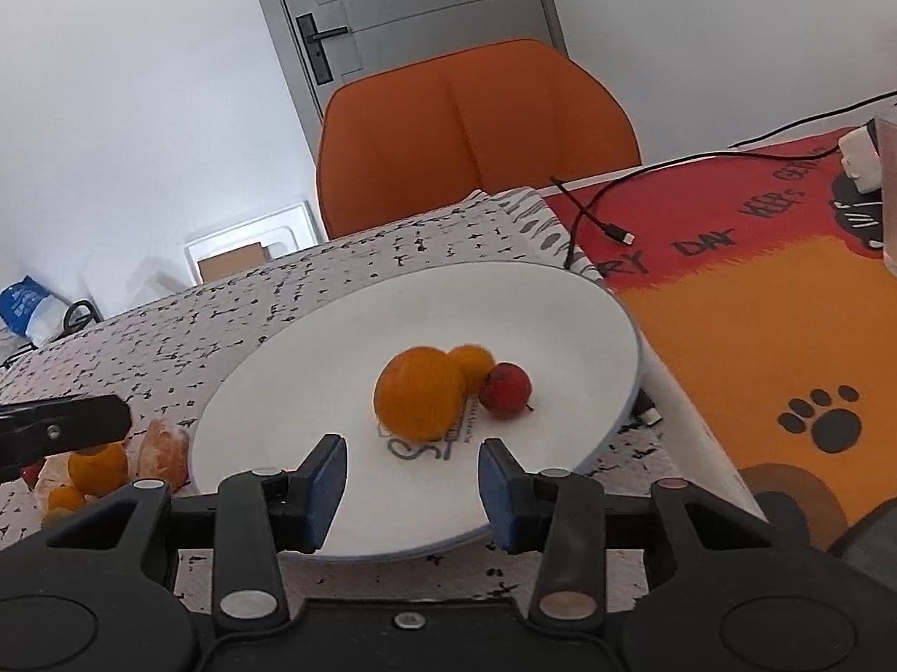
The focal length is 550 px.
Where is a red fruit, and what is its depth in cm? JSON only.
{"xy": [505, 391], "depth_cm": 23.2}
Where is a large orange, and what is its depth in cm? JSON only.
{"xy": [420, 391], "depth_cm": 22.9}
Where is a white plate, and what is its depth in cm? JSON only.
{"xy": [307, 384], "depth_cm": 29.4}
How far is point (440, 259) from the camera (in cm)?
43.9
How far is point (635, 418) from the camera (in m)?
0.220
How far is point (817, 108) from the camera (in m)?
0.596
